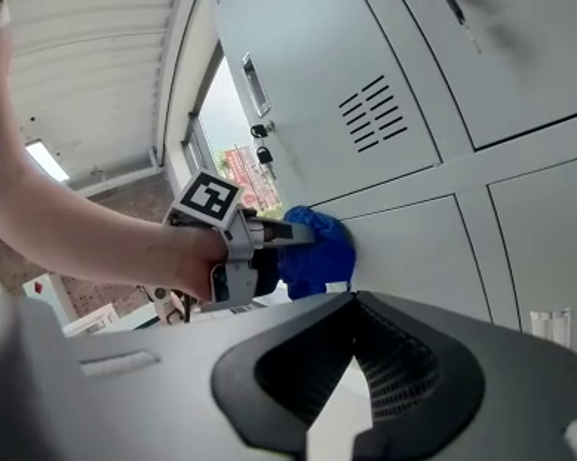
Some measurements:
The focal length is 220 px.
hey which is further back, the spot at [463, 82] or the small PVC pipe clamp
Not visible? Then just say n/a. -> n/a
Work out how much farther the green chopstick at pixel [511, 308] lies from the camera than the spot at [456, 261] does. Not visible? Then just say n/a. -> n/a
Point to the cloth, then give the depth in millimetres. Not visible? Then just say n/a. -> [316, 248], 310mm
